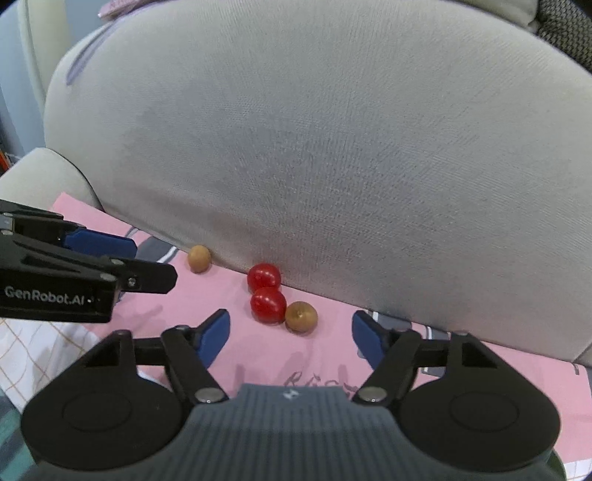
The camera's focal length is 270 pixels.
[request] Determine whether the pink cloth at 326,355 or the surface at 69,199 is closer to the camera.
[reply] The pink cloth at 326,355.
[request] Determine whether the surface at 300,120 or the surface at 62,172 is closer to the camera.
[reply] The surface at 300,120.
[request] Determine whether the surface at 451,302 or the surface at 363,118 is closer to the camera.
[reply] The surface at 363,118.
